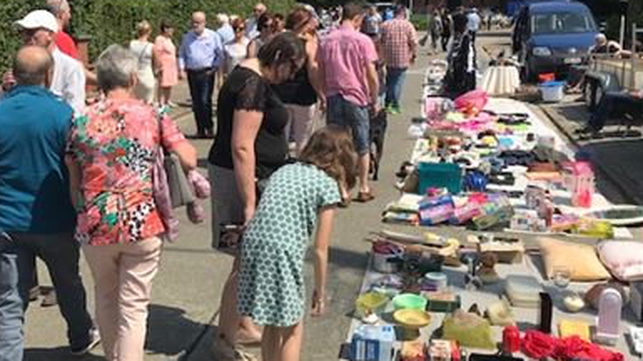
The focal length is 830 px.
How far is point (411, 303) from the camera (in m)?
5.46
